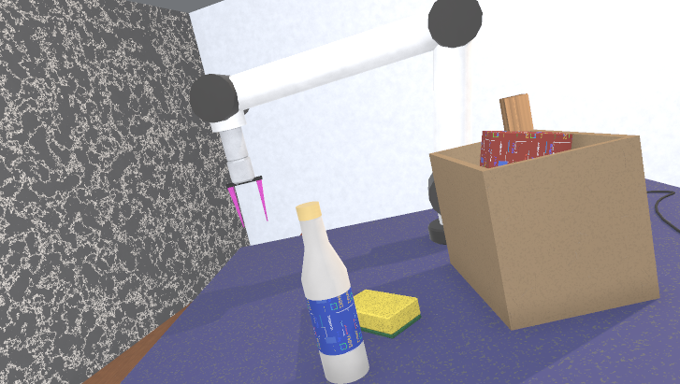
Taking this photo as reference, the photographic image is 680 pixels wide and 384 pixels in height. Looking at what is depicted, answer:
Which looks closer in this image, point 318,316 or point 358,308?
point 318,316

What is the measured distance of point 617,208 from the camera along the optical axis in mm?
632

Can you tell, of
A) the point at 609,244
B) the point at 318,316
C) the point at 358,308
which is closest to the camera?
the point at 318,316

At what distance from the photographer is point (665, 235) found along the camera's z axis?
0.85 metres

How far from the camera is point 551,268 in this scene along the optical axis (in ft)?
2.10

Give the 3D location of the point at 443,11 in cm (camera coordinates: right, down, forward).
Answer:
(20.7, -36.0, 97.0)

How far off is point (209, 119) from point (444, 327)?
2.199 feet

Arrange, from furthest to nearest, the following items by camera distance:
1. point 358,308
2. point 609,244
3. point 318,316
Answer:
point 358,308, point 609,244, point 318,316

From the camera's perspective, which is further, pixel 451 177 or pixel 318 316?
pixel 451 177

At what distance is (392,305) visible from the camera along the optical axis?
0.73 m

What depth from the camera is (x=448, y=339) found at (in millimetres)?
663

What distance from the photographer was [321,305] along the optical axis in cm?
59.4

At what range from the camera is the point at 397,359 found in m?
0.64

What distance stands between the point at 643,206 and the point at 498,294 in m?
0.21

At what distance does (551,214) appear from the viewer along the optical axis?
629mm

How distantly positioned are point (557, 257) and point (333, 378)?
33.1 centimetres

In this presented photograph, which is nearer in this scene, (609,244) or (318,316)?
(318,316)

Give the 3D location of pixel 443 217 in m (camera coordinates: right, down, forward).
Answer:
(0.195, 0.048, 0.911)

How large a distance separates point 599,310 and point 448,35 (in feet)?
1.93

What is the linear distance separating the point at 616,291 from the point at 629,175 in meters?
0.15

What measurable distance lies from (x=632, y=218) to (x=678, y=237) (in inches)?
11.04

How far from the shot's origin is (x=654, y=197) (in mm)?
1071

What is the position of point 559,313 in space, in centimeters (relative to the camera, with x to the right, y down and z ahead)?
(29.2, 16.2, 65.1)
